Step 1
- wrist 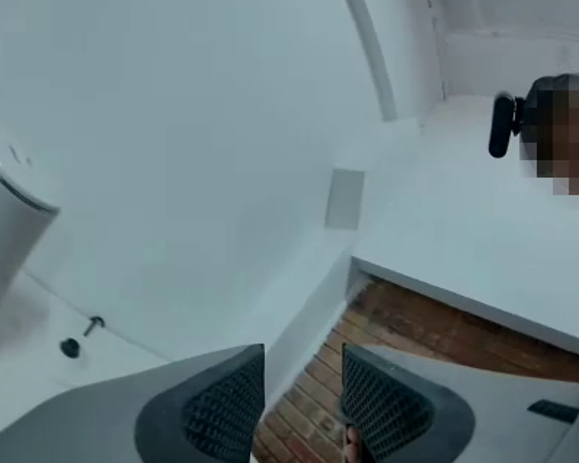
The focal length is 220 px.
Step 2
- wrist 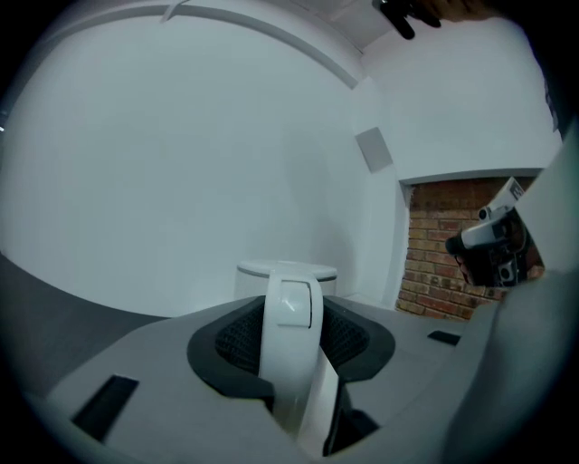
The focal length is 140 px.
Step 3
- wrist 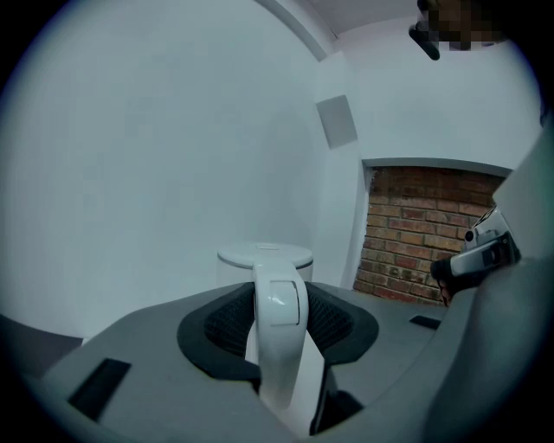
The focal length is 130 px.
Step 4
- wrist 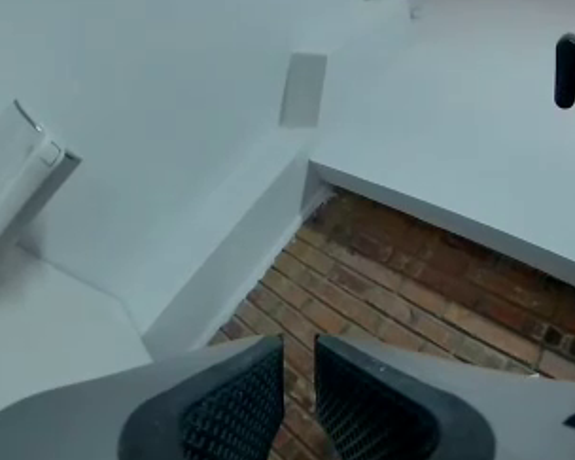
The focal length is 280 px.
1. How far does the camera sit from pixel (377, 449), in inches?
approx. 3.2 inches
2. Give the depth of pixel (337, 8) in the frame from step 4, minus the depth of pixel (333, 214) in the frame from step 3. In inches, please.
10.6 inches
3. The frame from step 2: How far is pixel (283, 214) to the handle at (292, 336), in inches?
approx. 15.5 inches
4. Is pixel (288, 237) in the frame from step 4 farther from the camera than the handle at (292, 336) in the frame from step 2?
yes
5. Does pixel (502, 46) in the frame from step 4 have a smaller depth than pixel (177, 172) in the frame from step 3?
no
